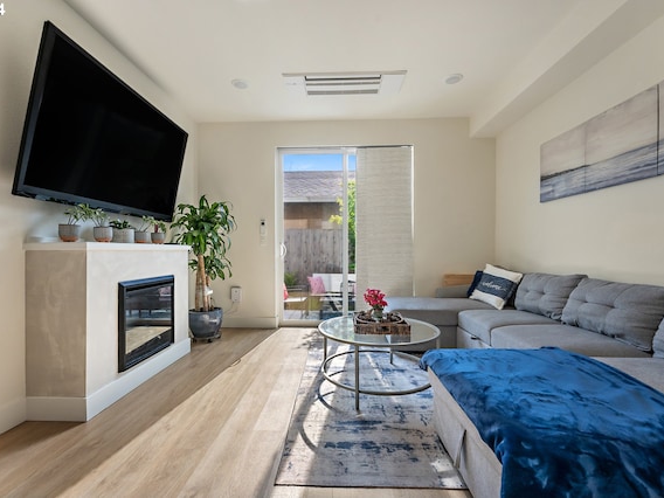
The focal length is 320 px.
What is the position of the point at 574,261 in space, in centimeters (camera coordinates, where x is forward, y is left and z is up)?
(276, -204, -10)

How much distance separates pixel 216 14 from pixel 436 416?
291 cm

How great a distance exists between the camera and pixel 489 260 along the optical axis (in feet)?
13.5

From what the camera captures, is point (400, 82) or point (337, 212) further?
point (337, 212)

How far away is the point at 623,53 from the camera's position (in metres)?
2.22

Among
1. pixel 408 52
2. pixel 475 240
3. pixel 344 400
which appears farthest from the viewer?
pixel 475 240

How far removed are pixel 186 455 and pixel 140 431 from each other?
0.40m

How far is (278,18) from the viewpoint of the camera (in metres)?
2.28

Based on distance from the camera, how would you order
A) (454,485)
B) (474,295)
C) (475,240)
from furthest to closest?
1. (475,240)
2. (474,295)
3. (454,485)

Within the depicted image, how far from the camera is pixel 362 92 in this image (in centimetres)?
336

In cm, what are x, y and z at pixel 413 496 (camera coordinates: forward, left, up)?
(134, -33, -102)

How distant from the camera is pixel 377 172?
4.19m

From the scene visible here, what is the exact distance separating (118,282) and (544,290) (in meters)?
3.28

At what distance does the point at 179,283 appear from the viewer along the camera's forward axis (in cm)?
302

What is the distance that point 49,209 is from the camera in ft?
6.81

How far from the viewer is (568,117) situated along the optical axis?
2.80 meters

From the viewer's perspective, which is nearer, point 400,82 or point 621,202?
point 621,202

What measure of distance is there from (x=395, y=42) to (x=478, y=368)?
2441 millimetres

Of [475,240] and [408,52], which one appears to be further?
[475,240]

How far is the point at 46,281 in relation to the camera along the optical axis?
74.6 inches

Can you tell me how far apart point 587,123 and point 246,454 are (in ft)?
10.8

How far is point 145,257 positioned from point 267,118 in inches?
94.2

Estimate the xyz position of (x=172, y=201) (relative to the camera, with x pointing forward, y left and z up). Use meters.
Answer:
(3.16, 1.58, 0.47)
